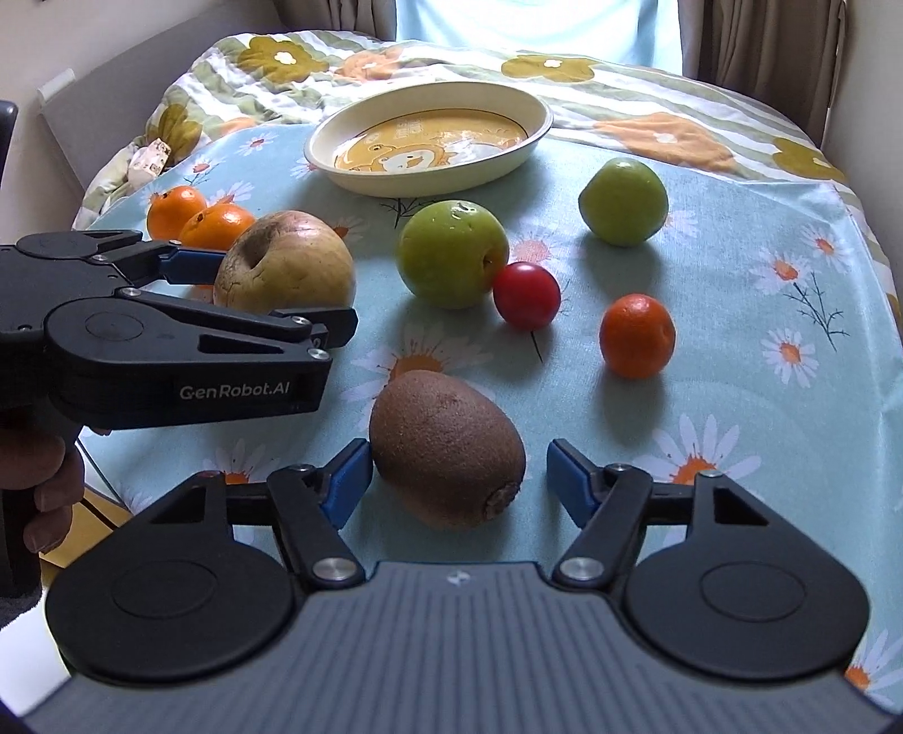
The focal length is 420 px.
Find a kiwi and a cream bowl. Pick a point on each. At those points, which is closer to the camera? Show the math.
Kiwi: pixel (446, 447), depth ≈ 13.4 cm
Cream bowl: pixel (437, 103), depth ≈ 36.3 cm
Depths: 13.4 < 36.3
Closer to the camera: kiwi
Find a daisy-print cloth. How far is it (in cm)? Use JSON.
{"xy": [779, 390], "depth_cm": 16.3}
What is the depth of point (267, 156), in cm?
37.6
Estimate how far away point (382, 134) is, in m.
0.345
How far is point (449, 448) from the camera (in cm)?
13.4
